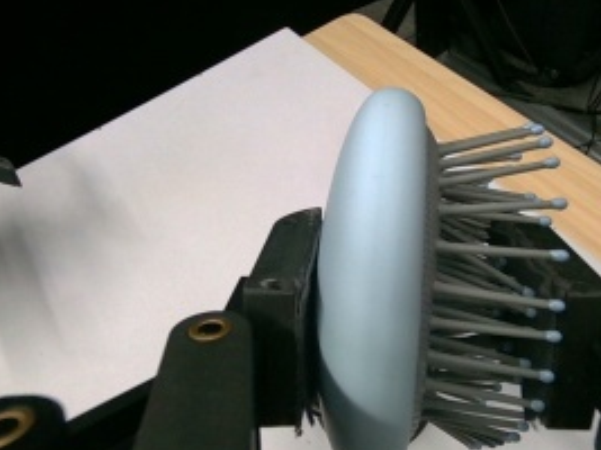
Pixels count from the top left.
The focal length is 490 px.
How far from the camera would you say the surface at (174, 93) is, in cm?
Estimated at 56.6 cm.
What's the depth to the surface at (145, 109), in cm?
It's 56.1 cm away.
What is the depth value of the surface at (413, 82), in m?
It's about 0.524 m away.
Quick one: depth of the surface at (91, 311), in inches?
The surface at (91, 311) sits about 16.6 in away.
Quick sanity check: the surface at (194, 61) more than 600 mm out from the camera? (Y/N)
Y
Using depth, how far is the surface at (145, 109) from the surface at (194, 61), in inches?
About 23.9 in apart.
